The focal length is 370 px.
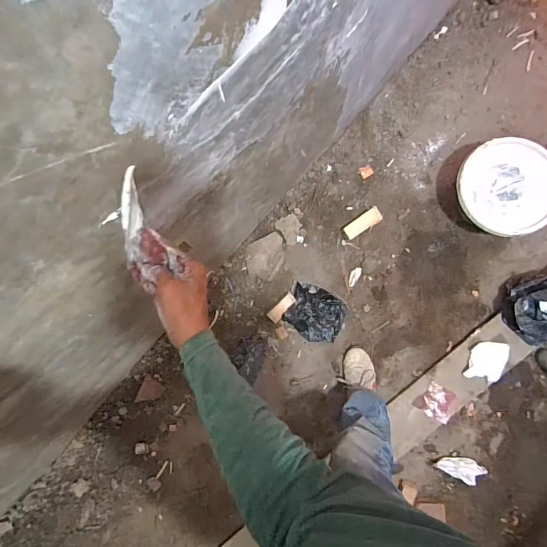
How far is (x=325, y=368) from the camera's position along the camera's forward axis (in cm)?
127.4

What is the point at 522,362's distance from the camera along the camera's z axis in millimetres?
1209

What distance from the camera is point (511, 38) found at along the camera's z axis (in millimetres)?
1303

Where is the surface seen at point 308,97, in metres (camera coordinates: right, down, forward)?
(0.070, -0.356, 0.751)

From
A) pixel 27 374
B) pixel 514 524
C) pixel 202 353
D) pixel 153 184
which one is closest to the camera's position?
pixel 202 353

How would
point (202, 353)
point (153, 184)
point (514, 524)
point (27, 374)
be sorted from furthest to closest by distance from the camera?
point (514, 524)
point (27, 374)
point (153, 184)
point (202, 353)

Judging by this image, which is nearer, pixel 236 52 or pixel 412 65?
pixel 236 52

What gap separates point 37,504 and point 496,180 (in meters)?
1.80

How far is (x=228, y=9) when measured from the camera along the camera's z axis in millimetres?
378

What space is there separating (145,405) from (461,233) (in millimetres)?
1234

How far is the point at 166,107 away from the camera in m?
0.41

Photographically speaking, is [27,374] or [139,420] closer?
[27,374]

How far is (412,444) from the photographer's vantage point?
3.886 feet

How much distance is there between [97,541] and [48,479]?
269 mm

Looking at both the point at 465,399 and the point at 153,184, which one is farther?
the point at 465,399

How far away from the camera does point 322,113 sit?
918mm

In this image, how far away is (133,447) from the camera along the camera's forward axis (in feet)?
4.14

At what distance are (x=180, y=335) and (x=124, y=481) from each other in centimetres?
112.7

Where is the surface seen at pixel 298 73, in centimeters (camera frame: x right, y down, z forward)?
(4.2, -34.0, 63.3)

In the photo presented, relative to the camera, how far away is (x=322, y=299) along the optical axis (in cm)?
127.3

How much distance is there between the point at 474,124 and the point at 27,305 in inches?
56.27

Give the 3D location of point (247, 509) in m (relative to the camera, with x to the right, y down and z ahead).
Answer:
(-0.027, 0.249, 0.393)

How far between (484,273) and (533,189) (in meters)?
0.30
